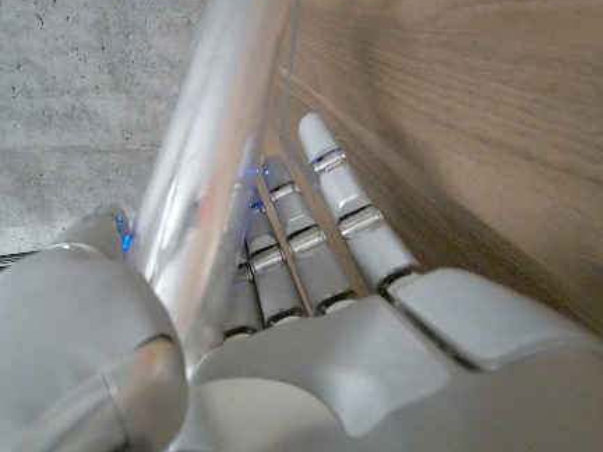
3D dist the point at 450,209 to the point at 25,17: 718 millimeters
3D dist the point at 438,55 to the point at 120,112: 618 millimeters
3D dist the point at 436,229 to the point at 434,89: 88 millimeters
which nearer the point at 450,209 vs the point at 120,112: The point at 450,209
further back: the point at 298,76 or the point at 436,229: The point at 298,76
